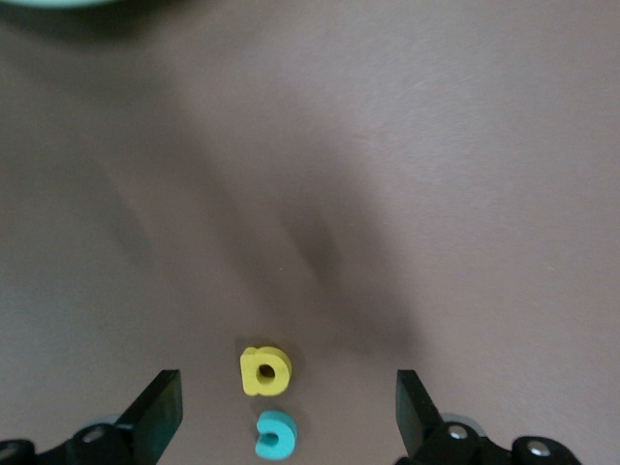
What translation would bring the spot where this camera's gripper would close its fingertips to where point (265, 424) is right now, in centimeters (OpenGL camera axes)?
(-1.5, -3.8, -3.5)

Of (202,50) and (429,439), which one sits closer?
(429,439)

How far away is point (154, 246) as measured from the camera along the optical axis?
192 millimetres

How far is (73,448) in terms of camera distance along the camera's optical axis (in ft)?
0.33

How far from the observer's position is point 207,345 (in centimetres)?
20.1

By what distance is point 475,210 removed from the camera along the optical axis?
0.577 ft

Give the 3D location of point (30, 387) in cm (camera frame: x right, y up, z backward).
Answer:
(-16.4, -8.7, -21.6)

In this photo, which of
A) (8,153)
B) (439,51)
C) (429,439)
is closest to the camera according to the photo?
(429,439)

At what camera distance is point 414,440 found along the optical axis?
4.78 inches

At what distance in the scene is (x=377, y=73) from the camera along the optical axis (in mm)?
168

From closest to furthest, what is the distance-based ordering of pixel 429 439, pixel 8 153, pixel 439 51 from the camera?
1. pixel 429 439
2. pixel 439 51
3. pixel 8 153

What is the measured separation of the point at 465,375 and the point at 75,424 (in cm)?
22.3

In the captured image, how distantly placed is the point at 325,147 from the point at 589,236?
0.427 ft

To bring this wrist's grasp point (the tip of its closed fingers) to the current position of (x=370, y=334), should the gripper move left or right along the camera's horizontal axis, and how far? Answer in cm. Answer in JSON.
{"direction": "right", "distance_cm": 4.0}

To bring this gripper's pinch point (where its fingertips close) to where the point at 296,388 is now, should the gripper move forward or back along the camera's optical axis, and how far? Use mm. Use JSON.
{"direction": "forward", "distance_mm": 38}

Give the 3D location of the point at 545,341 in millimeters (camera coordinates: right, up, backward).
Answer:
(116, -52, -185)

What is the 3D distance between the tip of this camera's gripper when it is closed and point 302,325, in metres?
0.04

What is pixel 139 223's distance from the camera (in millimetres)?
190

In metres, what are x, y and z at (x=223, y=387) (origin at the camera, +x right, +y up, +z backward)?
(-0.049, -0.083, -0.205)

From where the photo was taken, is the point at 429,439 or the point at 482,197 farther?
the point at 482,197

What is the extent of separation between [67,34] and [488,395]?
27.1 centimetres

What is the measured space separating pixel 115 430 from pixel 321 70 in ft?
0.52

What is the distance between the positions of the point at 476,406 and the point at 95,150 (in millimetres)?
234

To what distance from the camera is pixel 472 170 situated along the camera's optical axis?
172mm

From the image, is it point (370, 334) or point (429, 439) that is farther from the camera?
point (370, 334)

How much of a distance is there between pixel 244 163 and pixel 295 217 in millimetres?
36

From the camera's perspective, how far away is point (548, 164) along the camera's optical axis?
0.17 m
